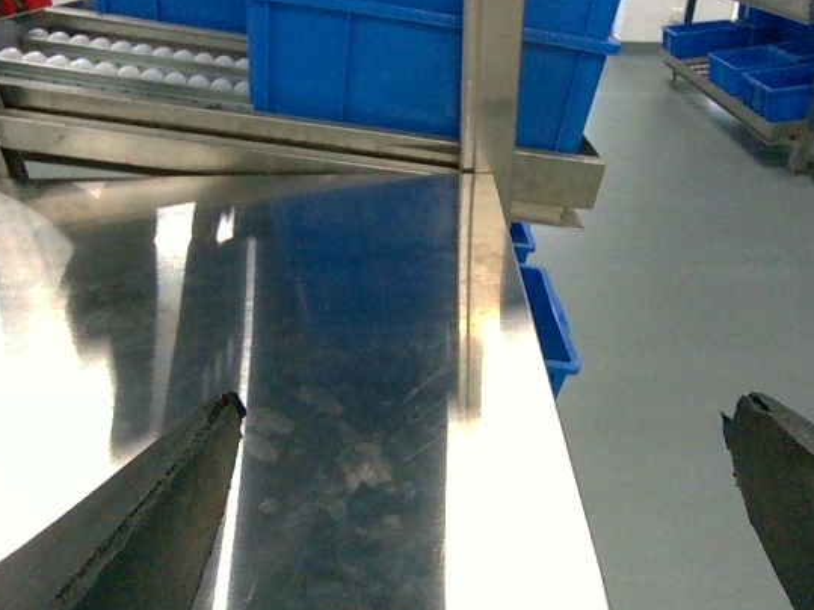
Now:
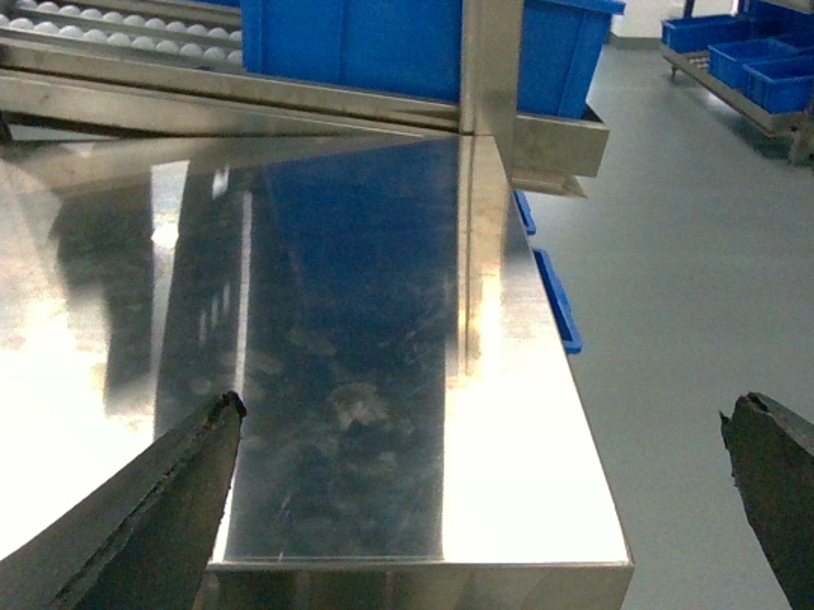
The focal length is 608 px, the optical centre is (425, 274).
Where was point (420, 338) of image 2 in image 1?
[422, 397]
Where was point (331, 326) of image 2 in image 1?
[338, 383]
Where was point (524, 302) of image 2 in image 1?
[521, 358]
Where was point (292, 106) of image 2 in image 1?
[297, 143]
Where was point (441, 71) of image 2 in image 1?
[442, 108]
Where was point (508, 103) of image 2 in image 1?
[506, 141]
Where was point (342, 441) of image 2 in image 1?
[349, 504]
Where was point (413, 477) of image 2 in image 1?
[415, 541]
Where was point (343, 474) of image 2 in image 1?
[351, 538]
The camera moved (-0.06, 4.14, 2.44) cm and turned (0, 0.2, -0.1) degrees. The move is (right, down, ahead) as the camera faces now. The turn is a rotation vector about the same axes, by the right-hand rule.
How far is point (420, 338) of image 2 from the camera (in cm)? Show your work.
Same point in image 1: (422, 397)
Lens distortion: small
Without the rotation = (422, 397) rotated by (0, -0.2, 0.1) degrees = (420, 397)
Shift in y = 397 − 338 = 59 px
Pixels from centre = 397 − 274 = 123 px
Depth = (focal length × move down − pixels from centre × move ahead) / shift = (608 × 4.14 − 123 × 2.44) / 59 = (2517.12 − 300.12) / 59 = 2217 / 59 = 37.6 cm
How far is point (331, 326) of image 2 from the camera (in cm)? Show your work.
Same point in image 1: (338, 383)
Lens distortion: small
Without the rotation = (338, 383) rotated by (0, -0.2, 0.1) degrees = (336, 383)
Shift in y = 383 − 326 = 57 px
Pixels from centre = 383 − 274 = 109 px
Depth = (focal length × move down − pixels from centre × move ahead) / shift = (608 × 4.14 − 109 × 2.44) / 57 = (2517.12 − 265.96) / 57 = 2251.16 / 57 = 39.5 cm
